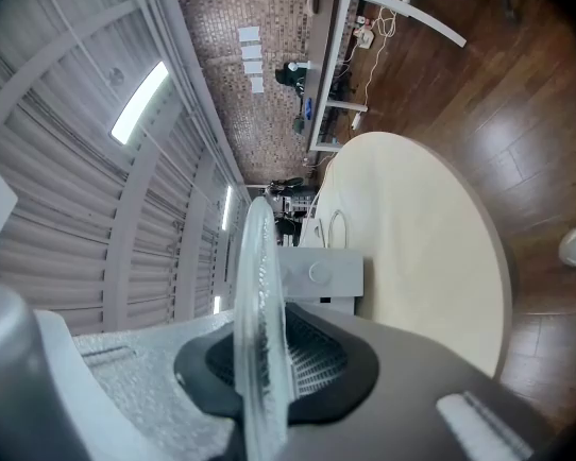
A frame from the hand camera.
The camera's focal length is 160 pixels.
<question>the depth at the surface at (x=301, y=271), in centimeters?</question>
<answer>28.3 cm</answer>
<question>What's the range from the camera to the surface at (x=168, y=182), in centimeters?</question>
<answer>221.0 cm</answer>
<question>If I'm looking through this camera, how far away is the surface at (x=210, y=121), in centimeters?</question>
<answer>261.5 cm</answer>
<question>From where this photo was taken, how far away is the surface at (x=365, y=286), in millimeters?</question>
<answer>307 mm</answer>
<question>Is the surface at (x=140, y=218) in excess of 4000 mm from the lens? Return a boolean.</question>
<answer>false</answer>
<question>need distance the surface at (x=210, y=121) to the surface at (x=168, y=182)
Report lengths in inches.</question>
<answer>59.3 in</answer>
